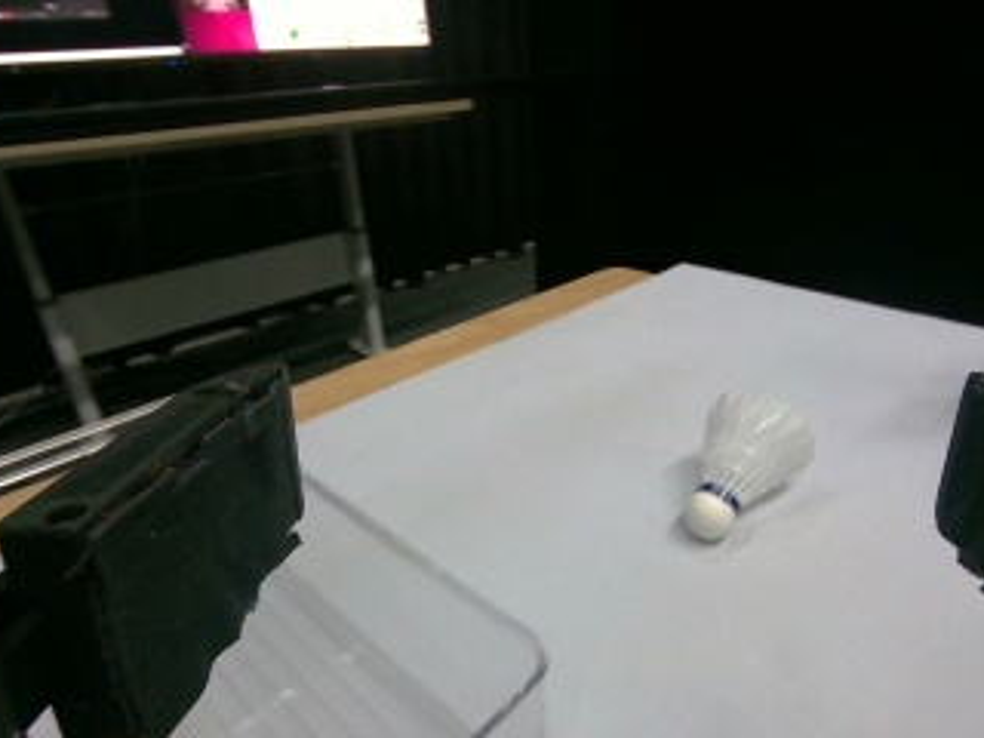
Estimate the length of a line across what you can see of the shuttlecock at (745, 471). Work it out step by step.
Physical span ≈ 5.0 cm
Edge pixels: (703, 461), (789, 483)
Span in the image = √((789 − 703)² + (483 − 461)²) = 89 px
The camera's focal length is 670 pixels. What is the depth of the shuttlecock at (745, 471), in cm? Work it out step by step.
Distance = focal length × physical span / span in the image = 670 × 5.0 / 89 = 37.6 cm
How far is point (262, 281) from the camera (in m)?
1.789
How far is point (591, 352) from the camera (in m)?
0.559
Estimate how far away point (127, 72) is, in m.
1.523
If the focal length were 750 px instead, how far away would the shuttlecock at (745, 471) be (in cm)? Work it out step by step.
Distance = focal length × physical span / span in the image = 750 × 5.0 / 89 = 42.1 cm
